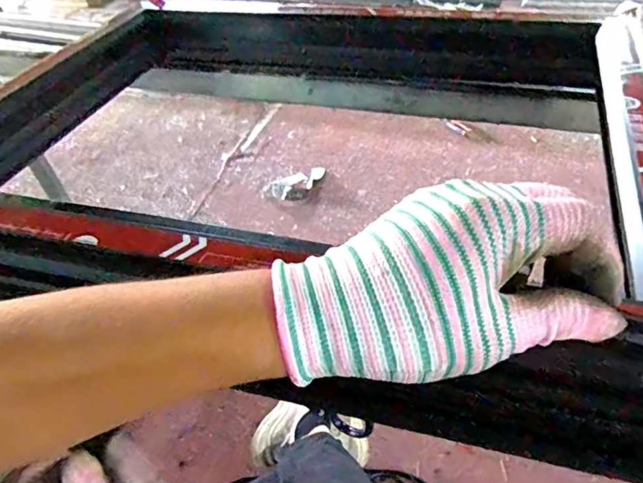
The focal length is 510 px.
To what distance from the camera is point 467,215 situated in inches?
7.77

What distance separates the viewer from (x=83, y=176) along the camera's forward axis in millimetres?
2566

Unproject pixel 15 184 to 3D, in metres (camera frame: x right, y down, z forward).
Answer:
(-0.523, -0.095, 0.885)

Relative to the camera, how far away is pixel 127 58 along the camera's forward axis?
2.365 feet

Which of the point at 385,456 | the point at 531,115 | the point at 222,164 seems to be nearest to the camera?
the point at 531,115

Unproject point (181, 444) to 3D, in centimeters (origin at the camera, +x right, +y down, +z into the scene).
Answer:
(-34.3, 49.9, 120.9)

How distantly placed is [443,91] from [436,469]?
84.3cm

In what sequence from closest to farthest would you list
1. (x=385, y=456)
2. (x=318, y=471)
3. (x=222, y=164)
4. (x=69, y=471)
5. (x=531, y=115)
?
(x=69, y=471), (x=531, y=115), (x=318, y=471), (x=385, y=456), (x=222, y=164)

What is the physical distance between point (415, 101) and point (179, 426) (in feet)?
3.074

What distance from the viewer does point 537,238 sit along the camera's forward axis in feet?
0.645

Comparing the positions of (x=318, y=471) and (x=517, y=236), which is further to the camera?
(x=318, y=471)

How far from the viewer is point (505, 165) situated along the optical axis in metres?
2.207

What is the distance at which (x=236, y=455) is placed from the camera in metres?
1.266

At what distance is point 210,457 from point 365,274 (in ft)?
3.938

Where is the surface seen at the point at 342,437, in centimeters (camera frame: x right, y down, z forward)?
(4.9, 45.3, 113.7)

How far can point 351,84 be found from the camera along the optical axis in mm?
730

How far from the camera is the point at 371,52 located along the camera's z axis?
0.700 m

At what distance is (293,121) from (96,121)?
3.256ft

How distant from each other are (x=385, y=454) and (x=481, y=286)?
119.8 centimetres

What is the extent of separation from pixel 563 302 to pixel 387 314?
0.079m

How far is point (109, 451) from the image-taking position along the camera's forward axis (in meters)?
0.296

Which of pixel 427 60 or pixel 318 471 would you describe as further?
pixel 318 471

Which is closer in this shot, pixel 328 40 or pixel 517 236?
pixel 517 236
